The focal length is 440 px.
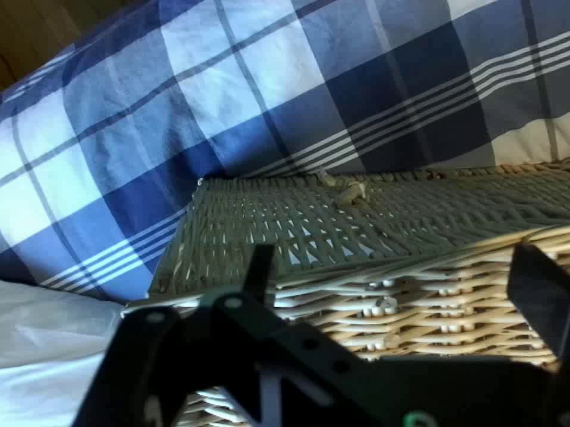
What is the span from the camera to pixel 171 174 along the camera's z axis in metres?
0.53

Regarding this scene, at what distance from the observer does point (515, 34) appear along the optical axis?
473 millimetres

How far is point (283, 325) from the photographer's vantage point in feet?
0.33

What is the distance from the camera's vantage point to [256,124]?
0.52 m

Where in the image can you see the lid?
(392,223)

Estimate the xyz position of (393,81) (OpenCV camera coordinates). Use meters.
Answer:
(0.125, -0.152, 0.495)

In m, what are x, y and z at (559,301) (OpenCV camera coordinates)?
(0.081, 0.026, 0.125)

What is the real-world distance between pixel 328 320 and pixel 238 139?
0.34 m

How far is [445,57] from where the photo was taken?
1.590ft

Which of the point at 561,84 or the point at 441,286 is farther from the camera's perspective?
the point at 561,84

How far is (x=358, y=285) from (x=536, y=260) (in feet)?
0.31

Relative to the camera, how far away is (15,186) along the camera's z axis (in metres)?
0.53

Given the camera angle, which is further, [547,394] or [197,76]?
[197,76]

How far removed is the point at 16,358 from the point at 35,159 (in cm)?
24.0

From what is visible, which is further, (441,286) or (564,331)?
(441,286)

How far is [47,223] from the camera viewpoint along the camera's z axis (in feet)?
1.76

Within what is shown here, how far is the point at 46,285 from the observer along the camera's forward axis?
1.846 feet

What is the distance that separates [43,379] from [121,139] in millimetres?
310
